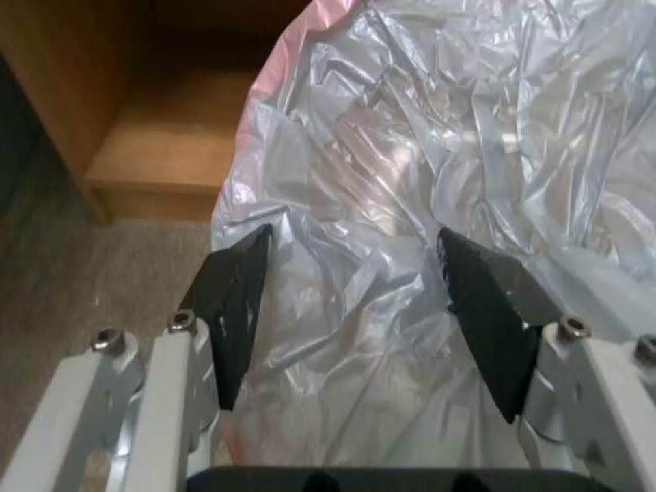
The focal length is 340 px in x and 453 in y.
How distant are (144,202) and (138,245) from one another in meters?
0.044

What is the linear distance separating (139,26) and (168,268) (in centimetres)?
30.3

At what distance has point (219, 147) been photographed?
17.57 inches

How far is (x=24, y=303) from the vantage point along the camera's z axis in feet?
1.293

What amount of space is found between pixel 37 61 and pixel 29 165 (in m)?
0.193

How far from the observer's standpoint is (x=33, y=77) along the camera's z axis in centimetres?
33.9

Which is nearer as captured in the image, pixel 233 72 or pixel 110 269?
pixel 110 269

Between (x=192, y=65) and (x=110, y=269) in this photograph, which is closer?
(x=110, y=269)

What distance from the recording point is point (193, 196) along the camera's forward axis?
1.430 feet

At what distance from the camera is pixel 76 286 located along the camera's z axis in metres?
0.409

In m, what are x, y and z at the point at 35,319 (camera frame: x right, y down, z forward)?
(-0.345, 0.067, 0.388)

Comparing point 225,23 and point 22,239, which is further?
point 225,23

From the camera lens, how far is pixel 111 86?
1.493ft

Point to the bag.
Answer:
[383, 170]

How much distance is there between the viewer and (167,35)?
0.559 m

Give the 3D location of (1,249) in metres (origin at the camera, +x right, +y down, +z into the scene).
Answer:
(-0.413, 0.005, 0.417)

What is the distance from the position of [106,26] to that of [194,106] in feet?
0.426

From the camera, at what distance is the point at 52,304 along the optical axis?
1.305ft
